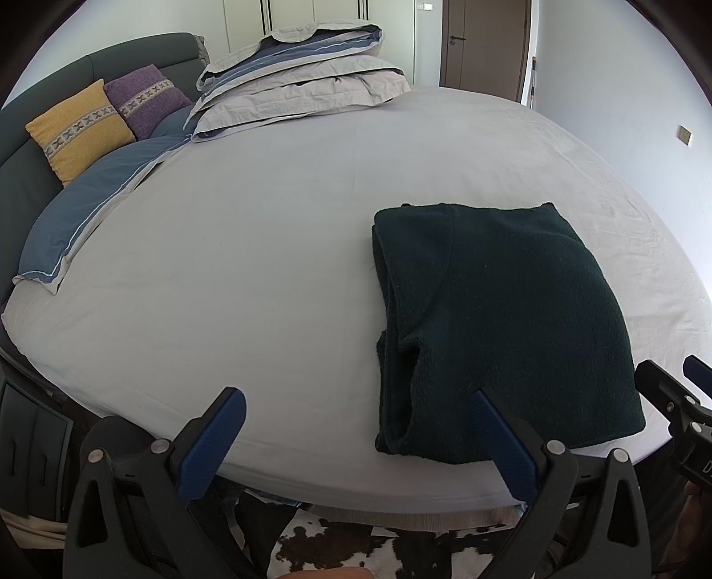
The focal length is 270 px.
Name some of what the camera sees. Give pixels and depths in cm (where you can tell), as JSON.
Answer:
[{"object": "folded duvet", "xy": [307, 89], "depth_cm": 62.0}, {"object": "yellow cushion", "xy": [80, 129]}, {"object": "white bed sheet", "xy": [249, 249], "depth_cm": 29.6}, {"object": "purple cushion", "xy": [147, 100]}, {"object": "cowhide rug", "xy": [378, 552]}, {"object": "dark green knitted garment", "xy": [503, 321], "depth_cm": 17.9}]

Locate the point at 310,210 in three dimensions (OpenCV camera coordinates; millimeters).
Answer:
(-58, -122, 334)

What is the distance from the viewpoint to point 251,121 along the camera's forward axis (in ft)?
2.13

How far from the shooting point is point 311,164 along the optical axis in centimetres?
42.9

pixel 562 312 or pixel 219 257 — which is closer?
pixel 562 312

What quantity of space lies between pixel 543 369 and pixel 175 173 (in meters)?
0.78

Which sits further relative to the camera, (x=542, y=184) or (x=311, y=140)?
(x=311, y=140)

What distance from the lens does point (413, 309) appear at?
199 millimetres

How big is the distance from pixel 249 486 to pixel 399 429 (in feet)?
0.44

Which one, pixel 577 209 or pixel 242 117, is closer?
pixel 577 209

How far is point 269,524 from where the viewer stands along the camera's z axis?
0.636 ft

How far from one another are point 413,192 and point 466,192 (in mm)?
83

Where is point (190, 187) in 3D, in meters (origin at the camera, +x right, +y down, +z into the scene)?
(-0.334, -0.240, 0.443)

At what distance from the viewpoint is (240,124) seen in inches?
25.78

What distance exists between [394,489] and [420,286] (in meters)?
0.15

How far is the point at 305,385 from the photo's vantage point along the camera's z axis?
19.7 cm

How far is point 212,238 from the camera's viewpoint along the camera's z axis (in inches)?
12.56

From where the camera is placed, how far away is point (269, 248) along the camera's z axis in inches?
11.57
